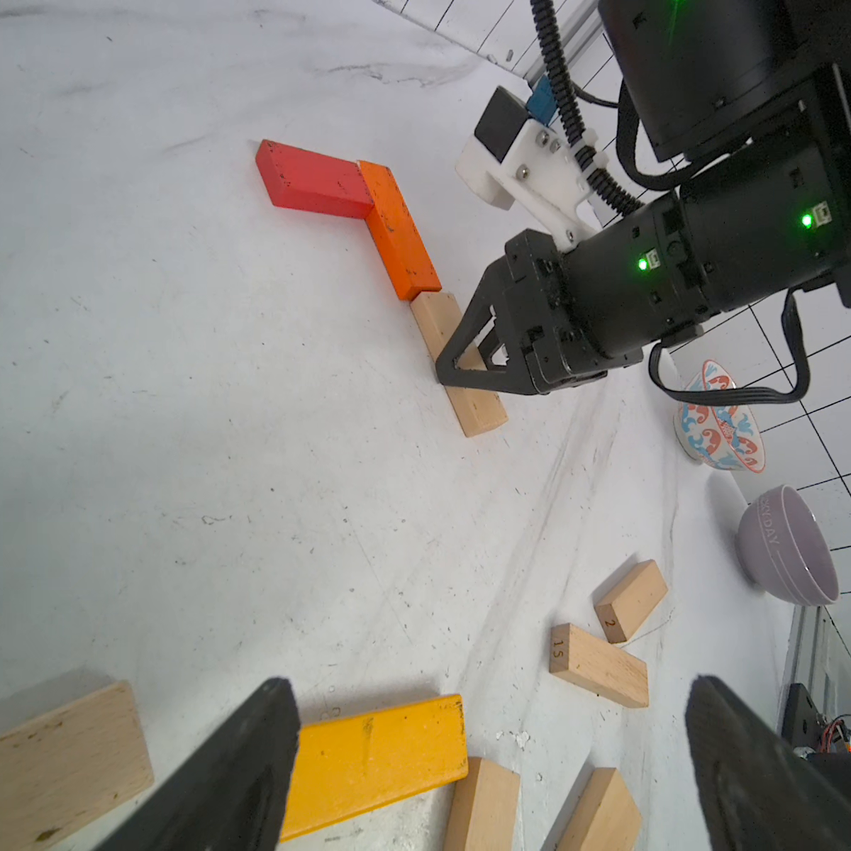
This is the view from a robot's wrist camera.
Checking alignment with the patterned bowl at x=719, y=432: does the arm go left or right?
I'm going with right.
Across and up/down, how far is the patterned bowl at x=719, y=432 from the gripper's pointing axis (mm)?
Move the gripper 230 mm right and 125 mm down.
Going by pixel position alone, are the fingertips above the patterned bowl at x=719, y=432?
No.
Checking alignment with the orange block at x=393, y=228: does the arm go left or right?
I'm going with left.
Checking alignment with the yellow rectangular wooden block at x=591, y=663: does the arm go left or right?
I'm going with right.
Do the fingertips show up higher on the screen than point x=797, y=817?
Yes.
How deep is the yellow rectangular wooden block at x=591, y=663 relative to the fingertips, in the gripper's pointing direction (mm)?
Approximately 126 mm.
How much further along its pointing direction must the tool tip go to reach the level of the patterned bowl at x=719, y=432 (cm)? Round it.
The patterned bowl at x=719, y=432 is 35 cm ahead.
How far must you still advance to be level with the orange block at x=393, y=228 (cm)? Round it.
The orange block at x=393, y=228: 26 cm.
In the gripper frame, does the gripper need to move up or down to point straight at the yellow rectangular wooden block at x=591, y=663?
The gripper should go down.
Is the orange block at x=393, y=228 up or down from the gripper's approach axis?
To aim directly at the orange block at x=393, y=228, the end effector must shift, in its own frame, up.
